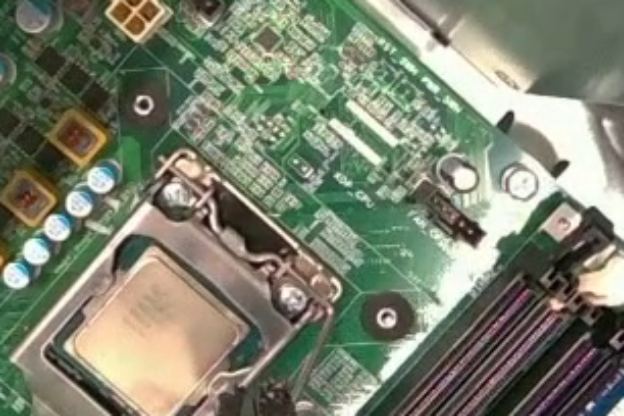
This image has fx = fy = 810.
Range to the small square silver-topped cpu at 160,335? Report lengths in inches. 7.3 inches
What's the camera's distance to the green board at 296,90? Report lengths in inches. 7.3 inches
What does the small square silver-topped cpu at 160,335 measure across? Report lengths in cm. 3.0 centimeters
